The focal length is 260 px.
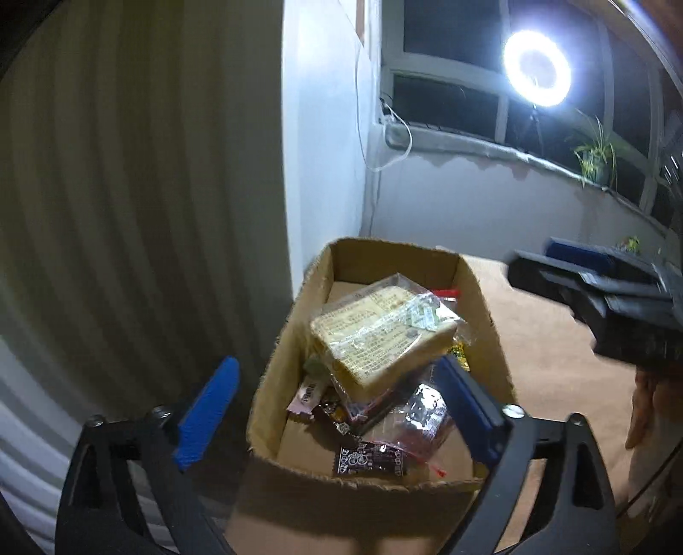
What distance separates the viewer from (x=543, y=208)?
663mm

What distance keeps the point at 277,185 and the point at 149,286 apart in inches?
6.38

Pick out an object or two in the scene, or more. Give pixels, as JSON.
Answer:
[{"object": "ring light", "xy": [537, 68]}, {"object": "box", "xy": [367, 495]}]

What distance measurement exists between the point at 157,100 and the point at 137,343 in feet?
0.711

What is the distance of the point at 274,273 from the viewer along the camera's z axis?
0.646ft

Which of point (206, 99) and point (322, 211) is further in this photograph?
point (322, 211)

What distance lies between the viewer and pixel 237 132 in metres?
0.139

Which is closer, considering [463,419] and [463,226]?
[463,419]

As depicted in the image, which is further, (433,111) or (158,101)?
(433,111)

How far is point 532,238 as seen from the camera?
2.389 feet

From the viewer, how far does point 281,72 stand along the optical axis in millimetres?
113

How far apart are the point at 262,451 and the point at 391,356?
4.17 inches

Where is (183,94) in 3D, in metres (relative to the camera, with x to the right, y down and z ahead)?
(-0.107, -0.134, 0.126)

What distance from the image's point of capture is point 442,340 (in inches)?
7.71

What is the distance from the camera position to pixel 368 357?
174mm

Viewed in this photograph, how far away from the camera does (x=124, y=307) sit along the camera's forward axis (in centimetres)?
17.6

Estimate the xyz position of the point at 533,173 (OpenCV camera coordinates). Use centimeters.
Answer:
(63.8, -35.7, 61.5)

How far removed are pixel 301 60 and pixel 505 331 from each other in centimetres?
35.5
